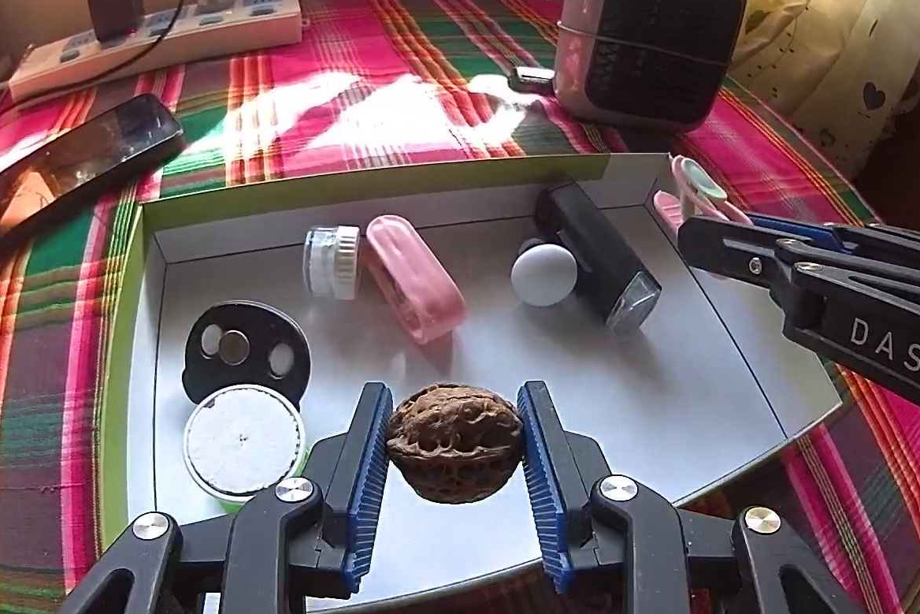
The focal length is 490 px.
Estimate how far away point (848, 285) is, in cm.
8.0
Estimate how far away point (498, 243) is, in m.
0.213
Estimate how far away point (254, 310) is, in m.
0.147
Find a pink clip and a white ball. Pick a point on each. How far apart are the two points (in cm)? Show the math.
Pink clip: pixel (428, 303), depth ≈ 16.3 cm
White ball: pixel (547, 272), depth ≈ 18.2 cm
Difference across the image ≈ 4.5 cm
Depth difference = 18.2 - 16.3 = 1.9 cm
Straight-line distance = √(difference across the image² + depth difference²) = √(4.5² + 1.9²) = 4.9 cm
